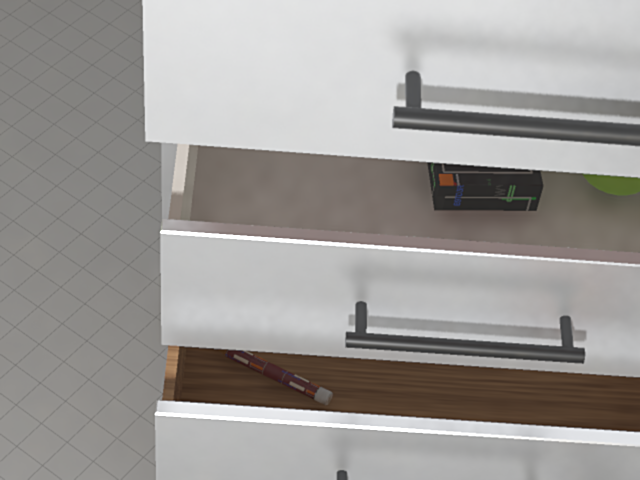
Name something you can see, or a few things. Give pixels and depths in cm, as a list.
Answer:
- marker [279, 375]: 119.7 cm

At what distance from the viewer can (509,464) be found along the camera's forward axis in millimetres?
1070

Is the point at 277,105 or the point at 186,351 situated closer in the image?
the point at 277,105

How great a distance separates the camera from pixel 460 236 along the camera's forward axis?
113.5 centimetres

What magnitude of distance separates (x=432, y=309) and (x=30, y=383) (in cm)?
37.3

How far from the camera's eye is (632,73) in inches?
29.33

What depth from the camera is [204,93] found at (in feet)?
2.507

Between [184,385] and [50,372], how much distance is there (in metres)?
0.112

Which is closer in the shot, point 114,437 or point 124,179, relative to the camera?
point 114,437

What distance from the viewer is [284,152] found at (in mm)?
1178

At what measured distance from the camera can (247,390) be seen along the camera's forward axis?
3.930ft

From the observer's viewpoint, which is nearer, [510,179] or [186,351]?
[510,179]

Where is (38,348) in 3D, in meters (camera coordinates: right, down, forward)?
(-0.232, 0.089, 1.229)

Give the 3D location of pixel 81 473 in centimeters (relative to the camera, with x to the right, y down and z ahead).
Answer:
(-18.5, 18.1, 115.6)

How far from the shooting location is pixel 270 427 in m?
1.042

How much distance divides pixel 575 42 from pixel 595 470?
43.7 centimetres

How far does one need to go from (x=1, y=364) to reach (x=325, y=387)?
26.4cm

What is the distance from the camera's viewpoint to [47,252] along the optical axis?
1.294 m
